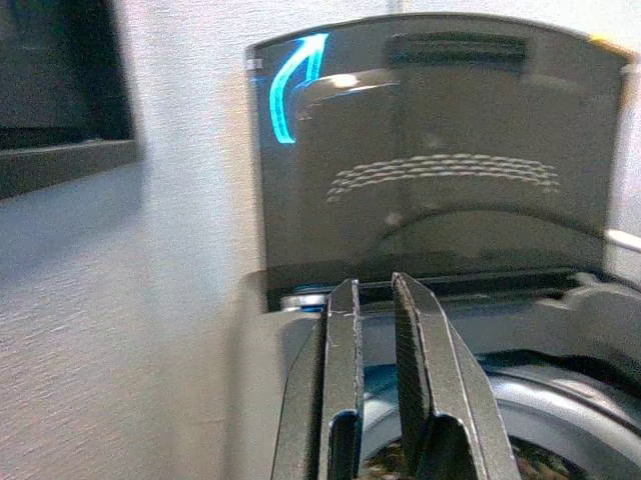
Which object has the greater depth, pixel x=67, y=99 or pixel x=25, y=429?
Looks like pixel x=67, y=99.
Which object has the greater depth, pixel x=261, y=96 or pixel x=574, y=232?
Looks like pixel x=574, y=232.
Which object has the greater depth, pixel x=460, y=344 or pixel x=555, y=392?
Looks like pixel x=555, y=392.
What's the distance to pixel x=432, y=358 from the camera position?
That's 0.076 meters.
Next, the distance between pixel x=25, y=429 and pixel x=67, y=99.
roughly 0.351 meters
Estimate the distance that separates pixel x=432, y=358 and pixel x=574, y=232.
That's roughly 0.557 meters.
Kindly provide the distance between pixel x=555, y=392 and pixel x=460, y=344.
Roughly 0.564 meters in a straight line.
